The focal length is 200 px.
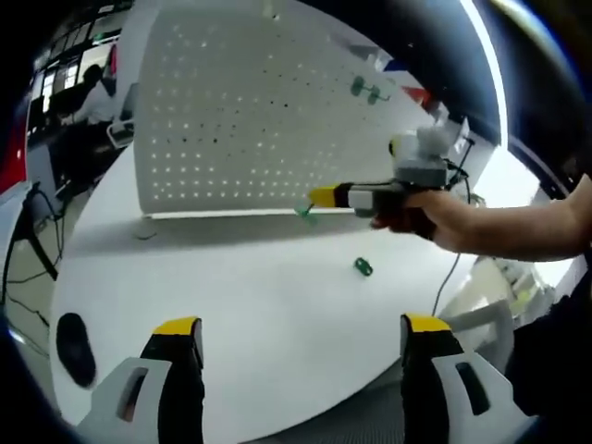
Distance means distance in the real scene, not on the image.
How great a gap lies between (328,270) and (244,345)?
0.206 metres

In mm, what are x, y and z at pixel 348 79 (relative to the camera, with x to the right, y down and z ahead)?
(91, -273, 282)

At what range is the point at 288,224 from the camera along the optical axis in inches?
16.80

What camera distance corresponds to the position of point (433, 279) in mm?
432

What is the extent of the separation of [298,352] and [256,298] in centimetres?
9.9

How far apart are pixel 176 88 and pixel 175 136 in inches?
3.07

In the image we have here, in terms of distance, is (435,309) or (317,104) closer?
(317,104)

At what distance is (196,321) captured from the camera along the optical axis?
92 mm

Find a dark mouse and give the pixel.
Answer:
(74, 336)

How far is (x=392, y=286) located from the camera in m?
0.372

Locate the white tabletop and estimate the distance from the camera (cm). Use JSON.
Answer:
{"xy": [240, 305], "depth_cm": 25.2}

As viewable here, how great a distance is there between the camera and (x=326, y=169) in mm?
419

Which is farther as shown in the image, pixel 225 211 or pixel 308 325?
pixel 225 211

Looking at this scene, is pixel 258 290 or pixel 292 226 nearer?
pixel 258 290

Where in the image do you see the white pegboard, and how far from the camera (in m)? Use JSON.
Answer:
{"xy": [240, 111], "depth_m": 0.261}

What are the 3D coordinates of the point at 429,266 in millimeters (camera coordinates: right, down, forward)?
(382, 118, 477)

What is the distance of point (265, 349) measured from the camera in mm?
214

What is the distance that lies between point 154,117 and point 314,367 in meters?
0.417

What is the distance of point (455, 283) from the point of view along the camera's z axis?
1.490 feet

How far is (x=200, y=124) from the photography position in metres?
0.245

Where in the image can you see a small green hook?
(304, 214)
